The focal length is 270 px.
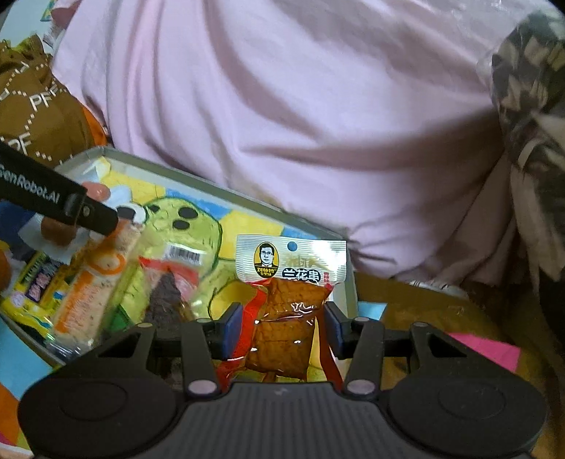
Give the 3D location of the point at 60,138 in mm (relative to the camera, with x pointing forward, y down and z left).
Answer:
(233, -116, 269)

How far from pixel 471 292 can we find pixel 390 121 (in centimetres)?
24.6

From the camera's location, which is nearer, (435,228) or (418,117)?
(418,117)

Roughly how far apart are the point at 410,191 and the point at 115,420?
36.9 cm

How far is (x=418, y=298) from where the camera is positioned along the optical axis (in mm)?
246

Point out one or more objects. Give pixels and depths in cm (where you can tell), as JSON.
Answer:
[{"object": "orange-and-white packet", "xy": [87, 300], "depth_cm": 14.1}, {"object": "clear barcoded packet", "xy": [171, 293]}, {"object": "pink sticky note", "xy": [488, 351]}, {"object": "yellow packet", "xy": [29, 293]}]

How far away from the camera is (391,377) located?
0.158 meters

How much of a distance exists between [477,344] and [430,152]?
24.4cm

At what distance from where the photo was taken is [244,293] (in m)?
0.243

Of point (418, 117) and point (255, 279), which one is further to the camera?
point (418, 117)

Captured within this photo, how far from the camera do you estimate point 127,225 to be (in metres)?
0.209

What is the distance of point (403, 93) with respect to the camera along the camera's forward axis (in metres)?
0.303

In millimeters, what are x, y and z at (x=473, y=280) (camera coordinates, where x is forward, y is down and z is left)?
(301, 66, -263)

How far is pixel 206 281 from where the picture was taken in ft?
0.778

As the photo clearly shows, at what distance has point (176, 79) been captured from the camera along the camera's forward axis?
30.4cm

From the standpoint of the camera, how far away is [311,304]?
0.144 metres

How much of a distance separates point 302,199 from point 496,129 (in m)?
0.313

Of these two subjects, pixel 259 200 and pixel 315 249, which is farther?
pixel 259 200
